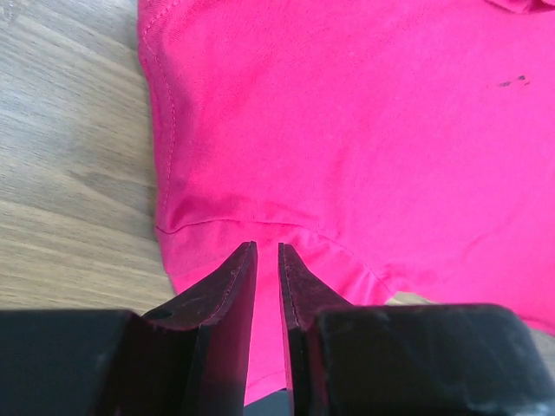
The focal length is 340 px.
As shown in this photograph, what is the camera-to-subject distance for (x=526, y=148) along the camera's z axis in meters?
0.281

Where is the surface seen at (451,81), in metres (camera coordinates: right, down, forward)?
(0.114, -0.087, 0.223)

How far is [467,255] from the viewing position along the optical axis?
12.64 inches

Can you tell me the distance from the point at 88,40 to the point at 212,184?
8.8 centimetres

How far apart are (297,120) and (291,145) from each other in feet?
0.047

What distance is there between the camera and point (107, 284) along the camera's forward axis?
198mm

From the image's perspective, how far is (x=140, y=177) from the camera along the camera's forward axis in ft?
0.581

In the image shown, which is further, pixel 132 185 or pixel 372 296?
pixel 372 296

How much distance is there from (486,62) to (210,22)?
0.611 feet

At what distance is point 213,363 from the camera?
6.2 cm

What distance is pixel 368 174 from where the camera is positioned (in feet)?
0.764

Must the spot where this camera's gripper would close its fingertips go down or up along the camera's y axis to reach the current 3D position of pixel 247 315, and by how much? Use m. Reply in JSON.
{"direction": "down", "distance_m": 0.019}

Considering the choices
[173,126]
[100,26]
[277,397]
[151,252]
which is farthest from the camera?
[277,397]

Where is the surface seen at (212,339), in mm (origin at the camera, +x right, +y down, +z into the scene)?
(-12, 23, 61)

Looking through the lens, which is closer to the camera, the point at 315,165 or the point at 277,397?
the point at 315,165

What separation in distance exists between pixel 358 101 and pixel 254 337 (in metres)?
0.186

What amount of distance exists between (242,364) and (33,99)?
141mm

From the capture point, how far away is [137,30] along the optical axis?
0.486 ft

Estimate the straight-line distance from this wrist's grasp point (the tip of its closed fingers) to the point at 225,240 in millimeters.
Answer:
69

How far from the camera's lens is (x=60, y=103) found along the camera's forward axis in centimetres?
15.0

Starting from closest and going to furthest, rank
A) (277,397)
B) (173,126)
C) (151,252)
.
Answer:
(173,126)
(151,252)
(277,397)

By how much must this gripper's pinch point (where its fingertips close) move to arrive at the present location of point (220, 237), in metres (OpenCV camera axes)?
(-0.031, -0.001, 0.060)

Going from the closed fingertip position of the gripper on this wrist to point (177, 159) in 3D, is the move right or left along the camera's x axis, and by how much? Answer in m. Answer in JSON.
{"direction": "left", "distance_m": 0.048}

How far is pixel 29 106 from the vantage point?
146mm

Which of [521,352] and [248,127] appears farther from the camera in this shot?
[248,127]

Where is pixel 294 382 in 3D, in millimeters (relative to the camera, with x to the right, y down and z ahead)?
(3, 30, 60)

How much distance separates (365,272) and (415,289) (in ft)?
0.243
